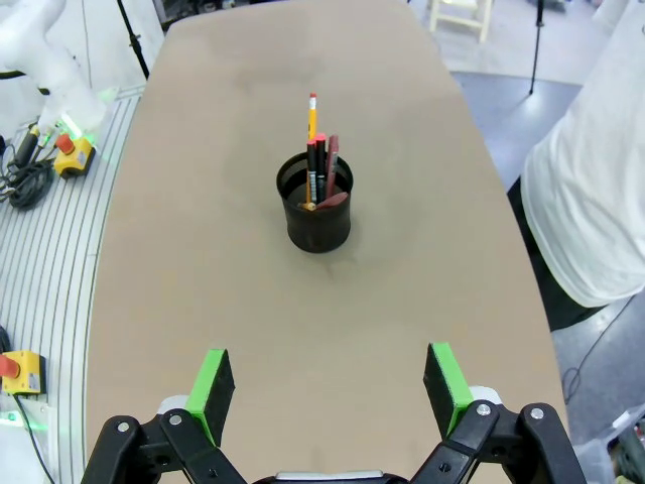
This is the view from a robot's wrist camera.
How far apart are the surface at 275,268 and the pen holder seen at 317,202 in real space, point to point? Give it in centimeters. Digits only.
10.3
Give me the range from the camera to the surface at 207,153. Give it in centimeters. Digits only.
54.1
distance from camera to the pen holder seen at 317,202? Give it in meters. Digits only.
0.407
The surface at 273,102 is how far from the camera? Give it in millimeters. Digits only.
589
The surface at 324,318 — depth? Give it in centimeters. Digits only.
42.1
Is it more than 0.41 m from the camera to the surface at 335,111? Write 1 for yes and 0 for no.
1
